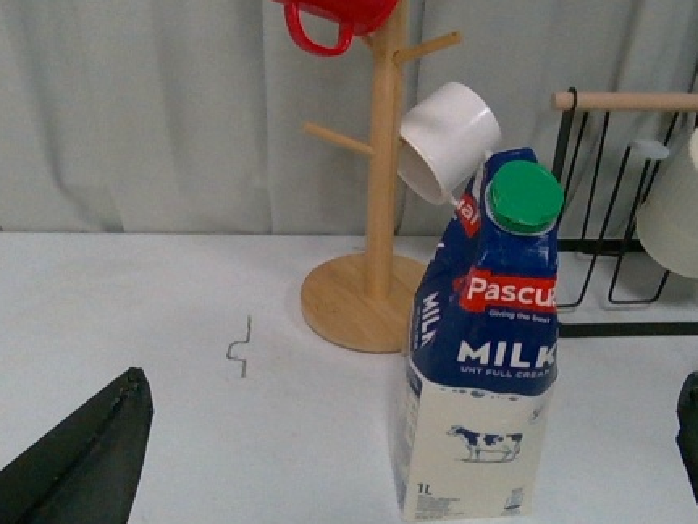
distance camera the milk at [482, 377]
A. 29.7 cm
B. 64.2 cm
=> A.
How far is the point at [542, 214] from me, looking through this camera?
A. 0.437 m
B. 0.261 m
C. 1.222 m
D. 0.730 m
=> B.
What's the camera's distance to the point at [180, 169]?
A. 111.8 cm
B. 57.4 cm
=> B.
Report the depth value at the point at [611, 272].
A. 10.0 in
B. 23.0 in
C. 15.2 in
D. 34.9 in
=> B.
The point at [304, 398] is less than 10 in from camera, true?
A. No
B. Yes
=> A.
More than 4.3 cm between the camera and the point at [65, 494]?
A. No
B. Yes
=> B.
